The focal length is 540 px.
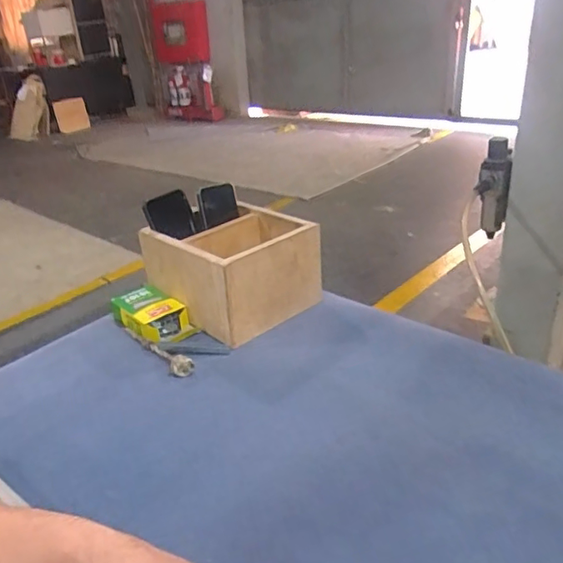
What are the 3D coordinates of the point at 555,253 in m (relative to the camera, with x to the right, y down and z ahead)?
(0.559, -0.058, 1.159)

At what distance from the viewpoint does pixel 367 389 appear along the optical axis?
664 mm

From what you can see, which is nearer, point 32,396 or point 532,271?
point 32,396

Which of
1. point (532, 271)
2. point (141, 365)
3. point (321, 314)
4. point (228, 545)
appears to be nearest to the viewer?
point (228, 545)

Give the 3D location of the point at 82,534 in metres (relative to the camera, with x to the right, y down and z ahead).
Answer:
(-0.131, 0.164, 0.343)

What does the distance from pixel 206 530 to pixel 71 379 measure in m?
0.309

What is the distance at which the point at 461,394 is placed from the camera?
0.653m

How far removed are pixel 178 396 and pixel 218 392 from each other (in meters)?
0.050

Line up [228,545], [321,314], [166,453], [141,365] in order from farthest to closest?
[321,314] > [141,365] > [166,453] > [228,545]

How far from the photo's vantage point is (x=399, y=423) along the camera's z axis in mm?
615

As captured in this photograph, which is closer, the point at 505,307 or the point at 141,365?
the point at 141,365

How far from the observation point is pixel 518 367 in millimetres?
704

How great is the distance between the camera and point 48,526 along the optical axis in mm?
339

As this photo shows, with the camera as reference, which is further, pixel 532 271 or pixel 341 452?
pixel 532 271

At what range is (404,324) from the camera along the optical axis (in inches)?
31.40

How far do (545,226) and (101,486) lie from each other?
99.8cm

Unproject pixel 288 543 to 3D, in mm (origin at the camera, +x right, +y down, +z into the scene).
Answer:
(4, 232, 483)

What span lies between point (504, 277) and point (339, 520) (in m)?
0.904

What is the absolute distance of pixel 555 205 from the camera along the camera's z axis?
1.119 meters

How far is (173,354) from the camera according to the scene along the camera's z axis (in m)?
0.739

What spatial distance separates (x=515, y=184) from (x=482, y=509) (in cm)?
80.1

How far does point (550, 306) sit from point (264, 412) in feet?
2.709

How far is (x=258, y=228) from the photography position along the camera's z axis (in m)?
0.881
